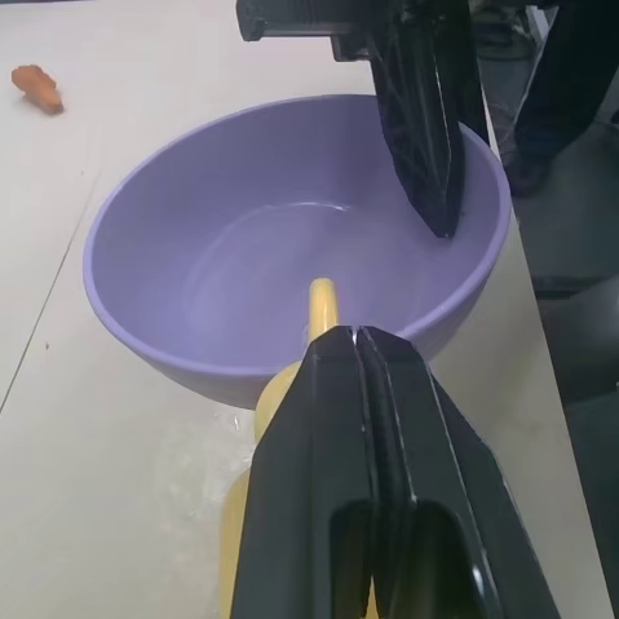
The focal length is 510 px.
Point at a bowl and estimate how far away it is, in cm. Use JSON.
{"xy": [279, 197], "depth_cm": 23.3}
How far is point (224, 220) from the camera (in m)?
0.23
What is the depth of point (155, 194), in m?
0.21
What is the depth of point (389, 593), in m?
0.06
